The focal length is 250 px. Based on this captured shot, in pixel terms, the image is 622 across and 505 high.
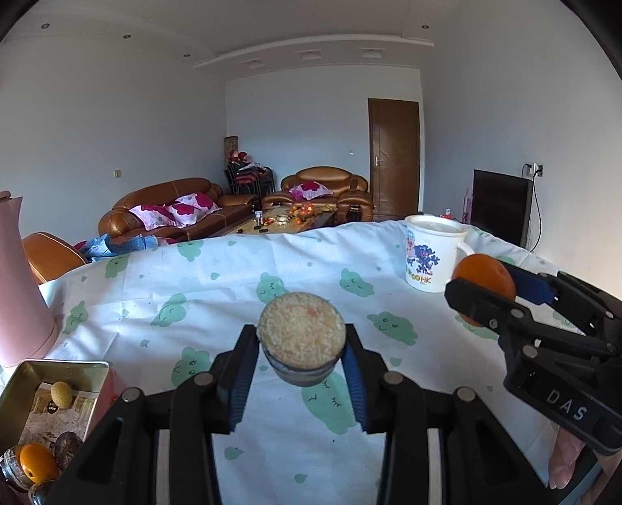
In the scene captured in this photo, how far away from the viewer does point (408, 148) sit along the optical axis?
380.1cm

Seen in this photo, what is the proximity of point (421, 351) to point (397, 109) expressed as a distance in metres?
4.457

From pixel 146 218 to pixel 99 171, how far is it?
86.5 cm

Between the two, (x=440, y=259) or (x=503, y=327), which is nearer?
(x=503, y=327)

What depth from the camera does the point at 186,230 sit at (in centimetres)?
215.3

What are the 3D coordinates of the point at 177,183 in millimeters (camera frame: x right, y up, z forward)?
(-1720, 931, 2834)

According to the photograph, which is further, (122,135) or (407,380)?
(122,135)

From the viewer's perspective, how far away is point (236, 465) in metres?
0.116

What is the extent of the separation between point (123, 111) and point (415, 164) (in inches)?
172.89

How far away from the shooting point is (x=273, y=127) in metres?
4.024

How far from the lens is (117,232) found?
1808 mm

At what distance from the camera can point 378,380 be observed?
0.248ft

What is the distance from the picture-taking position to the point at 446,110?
8.256ft

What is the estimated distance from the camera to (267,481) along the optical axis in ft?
0.349

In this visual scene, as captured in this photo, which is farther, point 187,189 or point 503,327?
point 187,189

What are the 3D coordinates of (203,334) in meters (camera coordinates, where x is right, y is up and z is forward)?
(-0.119, -0.091, 0.249)

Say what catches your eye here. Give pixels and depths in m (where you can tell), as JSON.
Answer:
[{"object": "tablecloth", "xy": [208, 283], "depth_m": 0.333}, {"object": "small yellow fruit", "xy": [61, 393]}, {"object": "orange fruit", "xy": [38, 458]}, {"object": "gold tin", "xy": [3, 405]}, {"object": "white cartoon mug", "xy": [430, 254], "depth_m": 0.311}]

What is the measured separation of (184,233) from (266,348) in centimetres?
230.7
